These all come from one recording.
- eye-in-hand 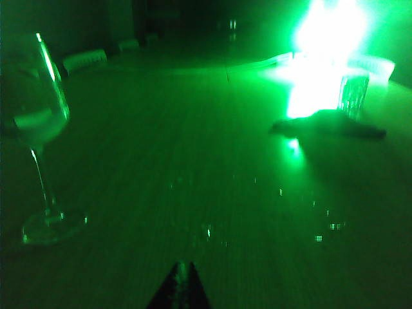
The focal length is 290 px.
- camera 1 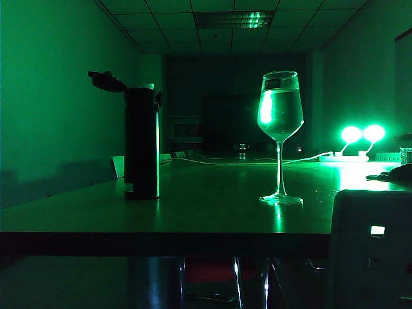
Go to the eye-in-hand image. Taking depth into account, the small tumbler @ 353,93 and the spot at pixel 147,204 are 73.7 centimeters apart.
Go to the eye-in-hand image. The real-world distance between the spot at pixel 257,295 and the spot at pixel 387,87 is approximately 111.5 centimeters.
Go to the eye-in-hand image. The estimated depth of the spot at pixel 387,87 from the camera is 112.1 centimeters.
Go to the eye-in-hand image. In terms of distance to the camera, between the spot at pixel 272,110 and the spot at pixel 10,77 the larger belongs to the spot at pixel 272,110.
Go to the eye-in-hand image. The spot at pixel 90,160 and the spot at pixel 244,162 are 28.9 centimeters apart.
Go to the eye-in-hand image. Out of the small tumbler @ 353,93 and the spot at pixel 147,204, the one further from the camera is the small tumbler @ 353,93.
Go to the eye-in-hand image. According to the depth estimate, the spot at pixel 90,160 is 55.3 centimeters from the camera.
